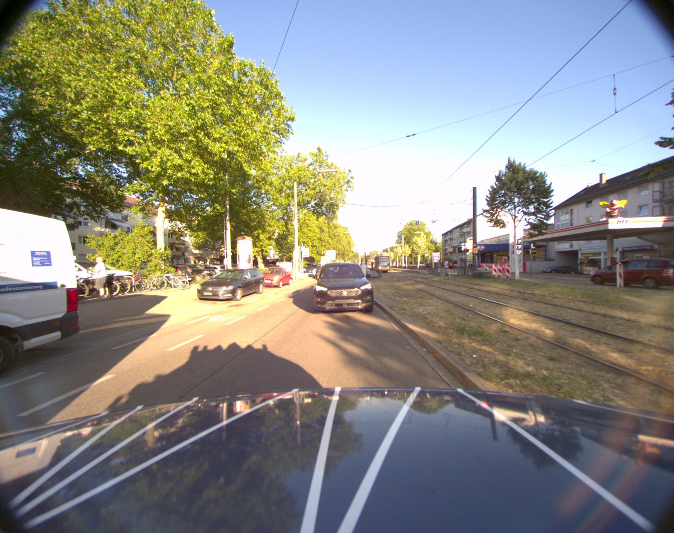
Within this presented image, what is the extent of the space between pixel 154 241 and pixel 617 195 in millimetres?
55609

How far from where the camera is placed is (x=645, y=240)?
28687mm

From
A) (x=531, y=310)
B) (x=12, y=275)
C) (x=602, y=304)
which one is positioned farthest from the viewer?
(x=602, y=304)

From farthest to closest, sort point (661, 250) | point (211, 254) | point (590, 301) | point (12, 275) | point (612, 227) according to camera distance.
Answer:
point (211, 254) > point (661, 250) > point (612, 227) > point (590, 301) > point (12, 275)

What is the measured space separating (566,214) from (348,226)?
5186 centimetres

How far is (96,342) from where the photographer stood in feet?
17.9

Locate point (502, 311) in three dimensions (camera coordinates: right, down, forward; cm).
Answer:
(530, 135, 763)

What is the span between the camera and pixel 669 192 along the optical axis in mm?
27779

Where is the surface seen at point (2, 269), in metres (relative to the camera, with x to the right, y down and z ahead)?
(-5.01, 0.01, 3.53)

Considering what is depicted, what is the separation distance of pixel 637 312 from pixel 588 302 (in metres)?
1.73

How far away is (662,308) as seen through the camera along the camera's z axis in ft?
23.9

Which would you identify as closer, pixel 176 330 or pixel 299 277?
pixel 176 330

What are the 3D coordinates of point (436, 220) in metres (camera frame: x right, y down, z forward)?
(9.37, -4.63, 22.46)

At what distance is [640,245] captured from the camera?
30.7 m

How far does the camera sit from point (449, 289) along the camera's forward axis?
14.0m

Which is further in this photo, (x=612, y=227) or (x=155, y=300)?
(x=612, y=227)

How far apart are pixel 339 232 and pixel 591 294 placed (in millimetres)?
56539

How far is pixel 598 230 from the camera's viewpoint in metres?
23.6

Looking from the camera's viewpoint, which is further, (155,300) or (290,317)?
(155,300)

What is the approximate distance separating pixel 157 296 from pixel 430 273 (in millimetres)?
28271

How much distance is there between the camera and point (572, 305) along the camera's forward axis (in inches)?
329

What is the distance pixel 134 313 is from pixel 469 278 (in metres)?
22.7

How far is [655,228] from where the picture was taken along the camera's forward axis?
21943 mm
